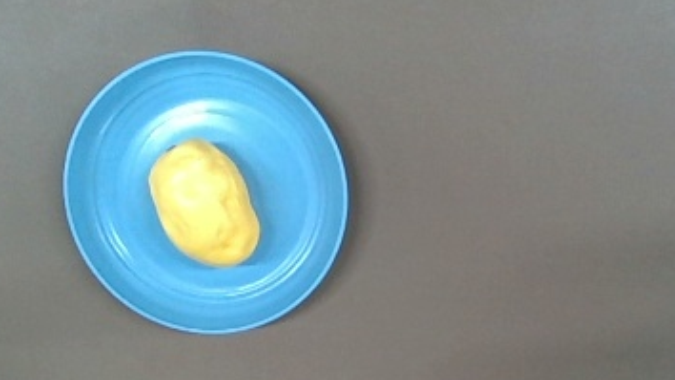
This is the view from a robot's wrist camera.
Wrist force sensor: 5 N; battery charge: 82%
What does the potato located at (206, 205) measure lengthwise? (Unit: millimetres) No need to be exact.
89
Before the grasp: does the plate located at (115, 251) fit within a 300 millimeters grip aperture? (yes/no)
yes
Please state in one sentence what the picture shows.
The picture shows a lumpy, yellow, oval object resting on a round blue plate on a grey-brown surface.
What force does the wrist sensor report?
5 N
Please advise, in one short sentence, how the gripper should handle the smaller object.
Grasp it gently across its narrower sides and lift it straight up.
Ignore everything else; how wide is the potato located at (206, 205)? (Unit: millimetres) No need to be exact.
62
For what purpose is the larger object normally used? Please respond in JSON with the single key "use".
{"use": "holding or serving food"}
